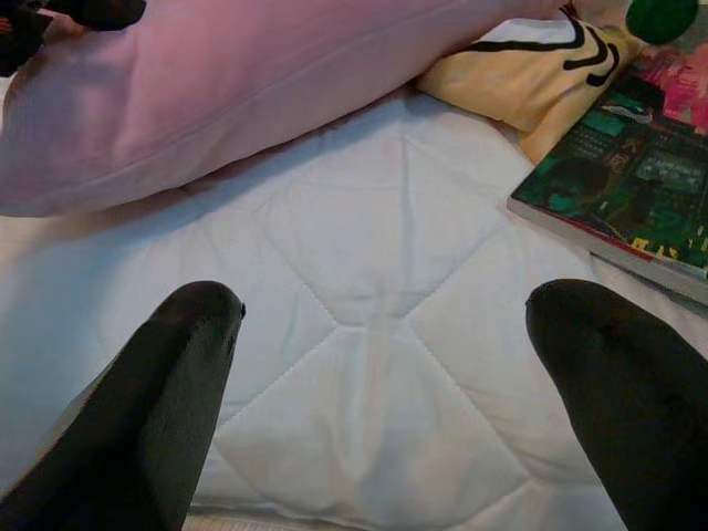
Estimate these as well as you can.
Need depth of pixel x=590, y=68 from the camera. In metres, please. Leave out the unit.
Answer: 0.263
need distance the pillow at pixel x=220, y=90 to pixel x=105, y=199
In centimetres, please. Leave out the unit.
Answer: 9.6
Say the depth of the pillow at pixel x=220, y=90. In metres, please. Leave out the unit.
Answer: 0.262
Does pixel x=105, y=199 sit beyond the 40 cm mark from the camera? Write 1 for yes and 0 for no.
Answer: 0
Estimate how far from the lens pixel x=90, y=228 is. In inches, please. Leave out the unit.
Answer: 11.6
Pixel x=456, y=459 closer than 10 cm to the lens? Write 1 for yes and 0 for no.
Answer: 0
